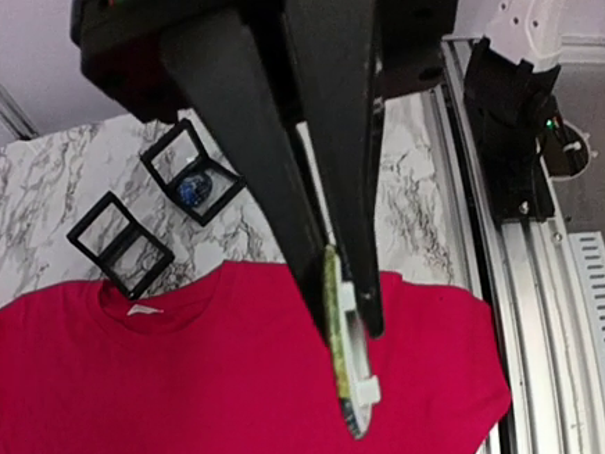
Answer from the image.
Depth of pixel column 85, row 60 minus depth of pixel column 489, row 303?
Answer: -33.4 cm
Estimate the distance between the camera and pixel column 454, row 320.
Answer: 40.4 cm
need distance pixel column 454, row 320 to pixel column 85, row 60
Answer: 37.9 cm
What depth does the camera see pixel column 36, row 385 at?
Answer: 45.1 cm
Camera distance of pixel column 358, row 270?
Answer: 9.5 cm
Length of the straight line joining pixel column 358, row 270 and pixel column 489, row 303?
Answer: 38.2 cm
